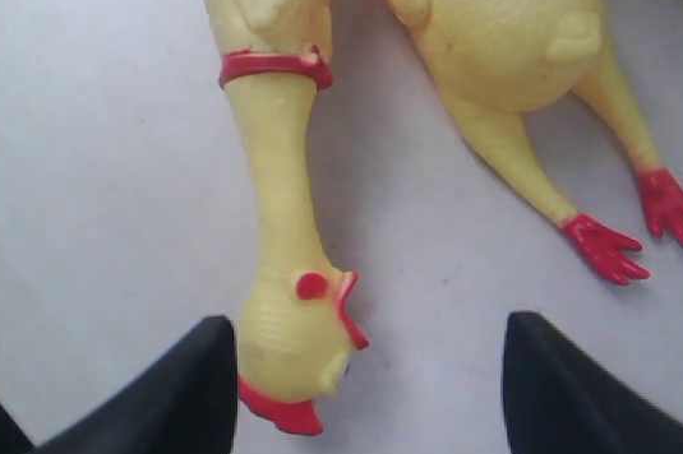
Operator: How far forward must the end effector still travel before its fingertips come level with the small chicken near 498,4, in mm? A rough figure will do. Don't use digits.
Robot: one hundred seventy-nine millimetres
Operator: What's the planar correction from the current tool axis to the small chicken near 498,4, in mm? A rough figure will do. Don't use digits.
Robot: right fifty-seven millimetres; up fifty-three millimetres
